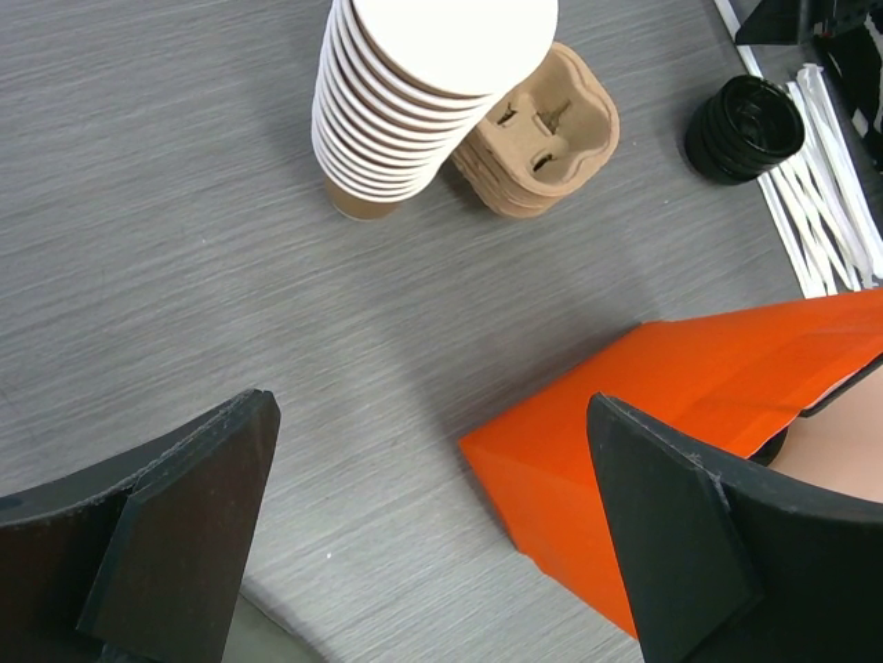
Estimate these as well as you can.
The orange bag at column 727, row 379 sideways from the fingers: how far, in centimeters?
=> right by 14.3 cm
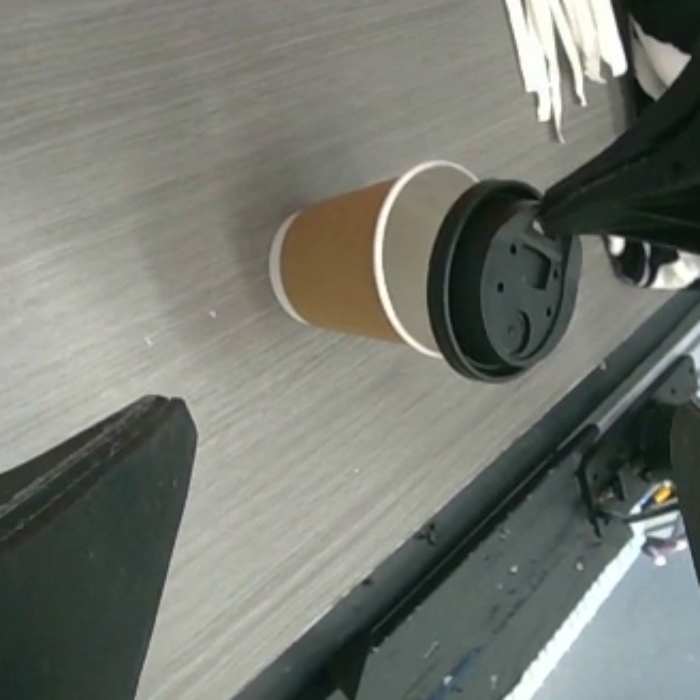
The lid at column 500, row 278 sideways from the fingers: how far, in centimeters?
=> right by 2.6 cm
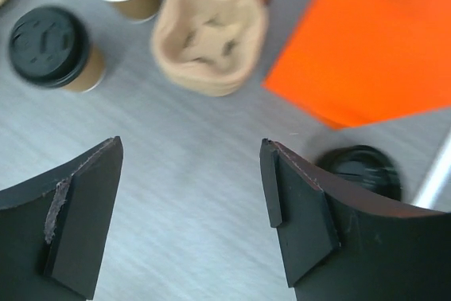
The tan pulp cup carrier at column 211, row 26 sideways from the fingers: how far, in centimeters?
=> right by 1.7 cm
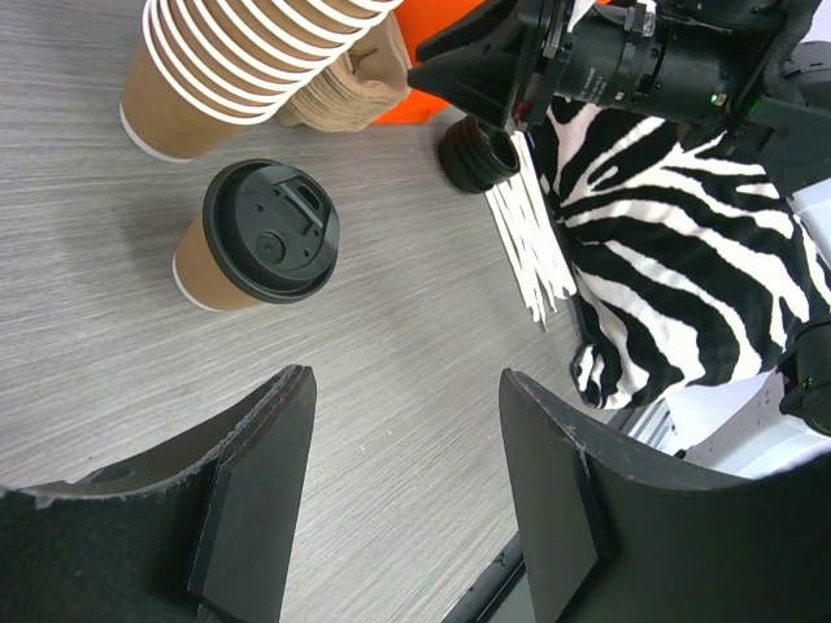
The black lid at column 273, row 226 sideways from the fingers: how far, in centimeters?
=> left by 7.9 cm
